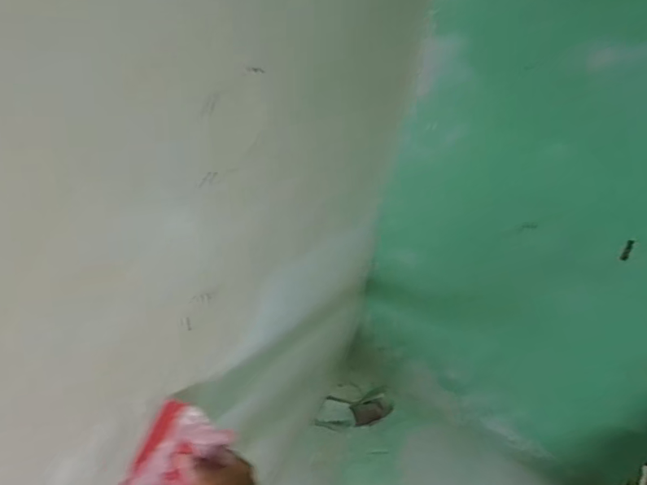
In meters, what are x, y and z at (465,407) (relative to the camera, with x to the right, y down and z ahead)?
(0.403, 0.470, 1.440)

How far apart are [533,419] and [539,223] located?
65.7 cm

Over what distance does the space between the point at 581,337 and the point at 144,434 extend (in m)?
1.063

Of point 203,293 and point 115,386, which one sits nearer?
point 115,386

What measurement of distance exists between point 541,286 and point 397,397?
0.532 metres

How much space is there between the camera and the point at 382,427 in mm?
1476

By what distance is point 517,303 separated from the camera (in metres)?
1.339

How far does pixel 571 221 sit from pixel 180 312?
0.858 meters

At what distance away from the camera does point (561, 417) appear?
1.420 metres

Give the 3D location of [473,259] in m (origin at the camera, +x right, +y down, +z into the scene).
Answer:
(0.409, 0.047, 1.391)

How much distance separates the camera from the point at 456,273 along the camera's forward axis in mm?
1433

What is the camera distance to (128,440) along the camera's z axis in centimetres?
55.9

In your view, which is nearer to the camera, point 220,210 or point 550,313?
point 220,210

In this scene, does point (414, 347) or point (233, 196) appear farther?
point (414, 347)

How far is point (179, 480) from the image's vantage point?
62.6cm

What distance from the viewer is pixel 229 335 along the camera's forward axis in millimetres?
663

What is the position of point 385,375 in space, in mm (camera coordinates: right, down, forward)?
(184, 399, 1507)

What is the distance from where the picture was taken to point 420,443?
1443mm

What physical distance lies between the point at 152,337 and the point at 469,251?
1.033m

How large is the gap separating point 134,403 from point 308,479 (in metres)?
0.958

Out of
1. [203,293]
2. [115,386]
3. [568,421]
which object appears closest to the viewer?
[115,386]

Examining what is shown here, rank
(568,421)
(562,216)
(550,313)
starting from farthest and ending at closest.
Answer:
(568,421), (550,313), (562,216)

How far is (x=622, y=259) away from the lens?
98.9cm
